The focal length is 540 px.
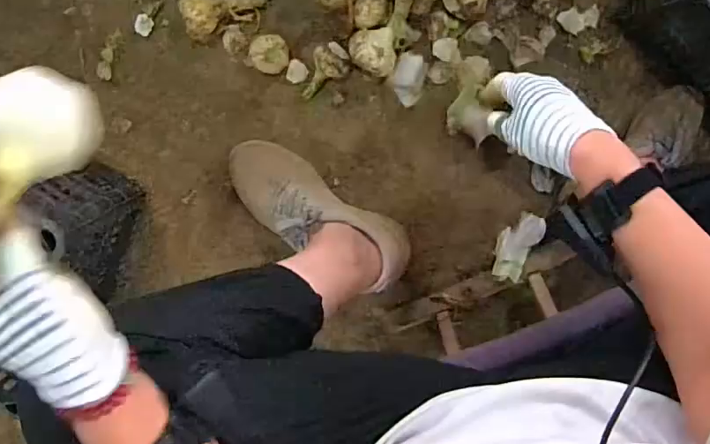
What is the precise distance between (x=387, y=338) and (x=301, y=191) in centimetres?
24.4

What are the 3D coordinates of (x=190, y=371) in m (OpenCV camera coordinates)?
(-0.099, 0.095, 0.317)

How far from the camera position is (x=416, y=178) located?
2.280 feet

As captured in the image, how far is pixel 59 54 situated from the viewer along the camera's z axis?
0.672 meters

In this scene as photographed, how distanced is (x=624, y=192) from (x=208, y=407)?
1.060 feet

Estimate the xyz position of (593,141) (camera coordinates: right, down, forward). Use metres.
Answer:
(0.184, -0.055, 0.387)

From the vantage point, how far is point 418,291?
724 mm

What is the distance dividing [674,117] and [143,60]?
2.296 ft

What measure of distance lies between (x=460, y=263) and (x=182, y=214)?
0.376 metres

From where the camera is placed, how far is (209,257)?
72.1 cm

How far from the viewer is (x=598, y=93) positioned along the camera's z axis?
2.188 feet

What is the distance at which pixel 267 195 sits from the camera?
0.650m

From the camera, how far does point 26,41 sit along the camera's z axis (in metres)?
0.675

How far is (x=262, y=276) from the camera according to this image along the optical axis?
52.4 centimetres

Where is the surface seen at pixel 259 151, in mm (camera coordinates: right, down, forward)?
(-117, -85, 654)

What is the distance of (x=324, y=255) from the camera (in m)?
0.590
